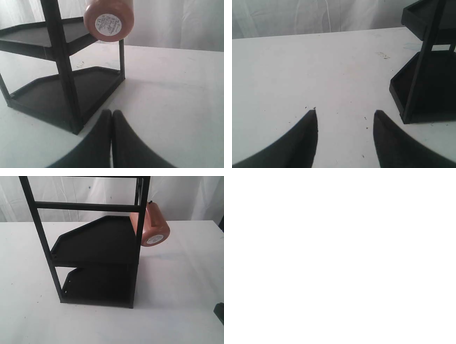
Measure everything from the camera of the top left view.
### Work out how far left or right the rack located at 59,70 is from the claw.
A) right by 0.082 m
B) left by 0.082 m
B

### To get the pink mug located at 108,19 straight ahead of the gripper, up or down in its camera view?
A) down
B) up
B

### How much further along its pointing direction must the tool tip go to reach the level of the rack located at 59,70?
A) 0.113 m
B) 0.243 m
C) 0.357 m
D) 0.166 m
D

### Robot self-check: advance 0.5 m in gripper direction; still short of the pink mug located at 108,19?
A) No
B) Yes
A

